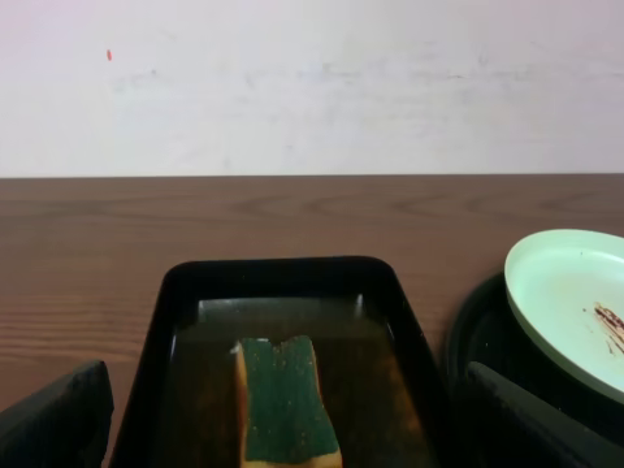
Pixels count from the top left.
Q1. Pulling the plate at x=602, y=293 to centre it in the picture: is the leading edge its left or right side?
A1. left

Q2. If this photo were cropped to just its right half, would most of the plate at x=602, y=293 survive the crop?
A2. yes

